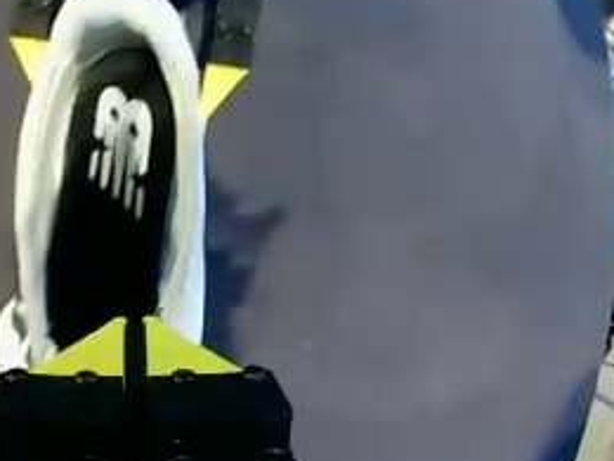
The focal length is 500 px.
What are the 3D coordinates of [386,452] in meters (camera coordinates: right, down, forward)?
(0.067, 0.158, 0.334)

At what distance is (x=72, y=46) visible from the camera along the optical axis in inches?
6.70

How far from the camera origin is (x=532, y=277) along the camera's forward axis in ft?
1.205

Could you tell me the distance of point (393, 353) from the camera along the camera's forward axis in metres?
0.327

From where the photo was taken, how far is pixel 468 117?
0.337 m

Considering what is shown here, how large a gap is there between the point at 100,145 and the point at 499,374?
1.087 feet

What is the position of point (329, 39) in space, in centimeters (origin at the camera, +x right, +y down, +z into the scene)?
(1.8, -11.6, 29.8)

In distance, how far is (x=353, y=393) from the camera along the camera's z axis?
1.048 feet

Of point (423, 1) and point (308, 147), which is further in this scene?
point (423, 1)

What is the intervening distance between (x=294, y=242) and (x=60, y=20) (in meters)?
0.183

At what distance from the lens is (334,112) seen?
30.1cm

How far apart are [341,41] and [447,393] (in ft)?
0.835

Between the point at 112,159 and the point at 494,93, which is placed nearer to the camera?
the point at 112,159

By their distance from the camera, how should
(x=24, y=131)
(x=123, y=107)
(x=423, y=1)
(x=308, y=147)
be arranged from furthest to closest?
(x=423, y=1) > (x=308, y=147) > (x=123, y=107) > (x=24, y=131)

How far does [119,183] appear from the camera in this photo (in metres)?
0.224

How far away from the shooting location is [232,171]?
0.281 metres

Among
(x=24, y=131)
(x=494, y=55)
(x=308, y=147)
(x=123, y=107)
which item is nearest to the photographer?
(x=24, y=131)

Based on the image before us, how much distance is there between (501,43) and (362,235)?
185 mm

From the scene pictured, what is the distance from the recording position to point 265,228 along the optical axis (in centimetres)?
29.0

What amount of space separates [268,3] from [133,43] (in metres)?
0.109

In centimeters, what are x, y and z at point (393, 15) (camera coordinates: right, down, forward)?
(6.5, -13.8, 31.3)

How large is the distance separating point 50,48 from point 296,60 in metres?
0.159

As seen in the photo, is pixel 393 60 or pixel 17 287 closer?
pixel 17 287
